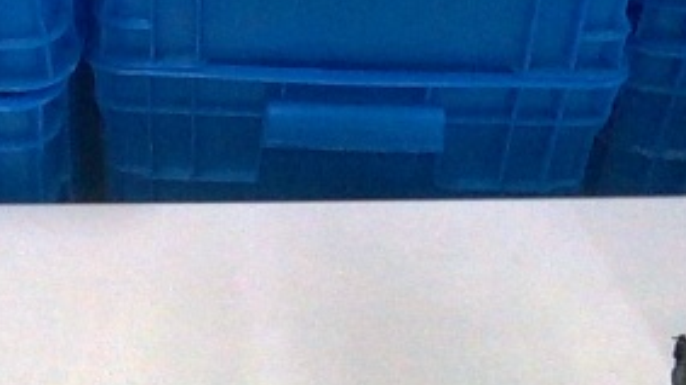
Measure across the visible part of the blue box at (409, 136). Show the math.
Physical span ≈ 29.2 cm
Edges: (106, 131), (593, 140)
Apparent span = sqrt((593 - 106)^2 + (140 - 131)^2) = 487 px
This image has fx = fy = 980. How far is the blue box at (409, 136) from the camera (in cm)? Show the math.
Depth = focal length * physical span / apparent span = 980 * 29.2 / 487 = 58.8 cm
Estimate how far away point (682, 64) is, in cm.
59.3
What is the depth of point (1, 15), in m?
0.51
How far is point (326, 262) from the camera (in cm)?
50.0
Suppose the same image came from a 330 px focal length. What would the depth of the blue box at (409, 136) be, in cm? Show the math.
Depth = focal length * physical span / apparent span = 330 * 29.2 / 487 = 19.8 cm
